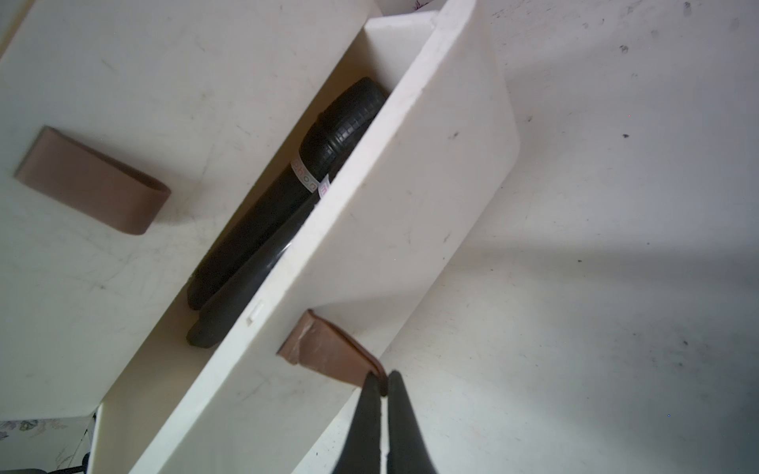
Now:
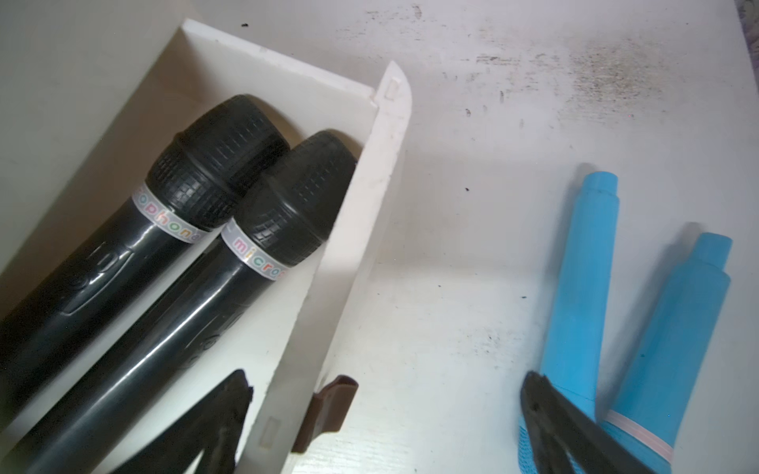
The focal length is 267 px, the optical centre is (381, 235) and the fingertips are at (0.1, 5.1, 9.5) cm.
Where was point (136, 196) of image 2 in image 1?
[293, 163]
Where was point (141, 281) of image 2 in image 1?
[282, 221]
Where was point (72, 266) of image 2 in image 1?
[253, 212]
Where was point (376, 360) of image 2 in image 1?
[485, 345]
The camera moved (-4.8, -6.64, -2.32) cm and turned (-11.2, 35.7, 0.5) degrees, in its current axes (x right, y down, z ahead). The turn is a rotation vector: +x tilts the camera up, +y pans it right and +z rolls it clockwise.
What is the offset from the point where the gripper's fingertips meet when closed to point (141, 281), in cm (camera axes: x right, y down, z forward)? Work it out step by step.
In image 1: (282, 221)
Lens distortion: small
Without the rotation = (282, 221) rotated by (11.2, -35.7, -0.5) degrees = (-31, 139)
Parallax in x = -31 − 141 = -172 px
Pixels from centre = -31 − 381 = -412 px
Depth = (focal length × move right − pixels from centre × move ahead) ÷ parallax = (267 × (-4.8) − (-412) × (-2.32)) ÷ (-172) = (-1281.6 − 955.84) ÷ (-172) = -2237.44 ÷ (-172) = 13.0 cm
Right of the camera ≈ -11.8 cm
Down from the camera ≈ 2.1 cm
Offset = (right, down, depth) − fingertips = (-11.8, 2.1, 13.0) − (0.1, 5.1, 9.5) = (-11.9, -3.0, 3.5) cm
Is that point where the fingertips would close? no
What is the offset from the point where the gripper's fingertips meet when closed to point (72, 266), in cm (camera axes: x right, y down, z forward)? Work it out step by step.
In image 1: (253, 212)
Lens distortion: small
Without the rotation = (253, 212) rotated by (11.2, -35.7, -0.5) degrees = (-134, 111)
Parallax in x = -134 − 72 = -206 px
Pixels from centre = -134 − 381 = -515 px
Depth = (focal length × move right − pixels from centre × move ahead) ÷ parallax = (267 × (-4.8) − (-515) × (-2.32)) ÷ (-206) = (-1281.6 − 1194.8) ÷ (-206) = -2476.4 ÷ (-206) = 12.0 cm
Right of the camera = (x − centre x) × depth ÷ focal length = (72 − 381) × 12.0 ÷ 267 = -13.9 cm
Down from the camera = (y − centre y) × depth ÷ focal length = (266 − 235) × 12.0 ÷ 267 = 1.4 cm
Offset = (right, down, depth) − fingertips = (-13.9, 1.4, 12.0) − (0.1, 5.1, 9.5) = (-14.0, -3.7, 2.5) cm
Is that point where the fingertips would close? no
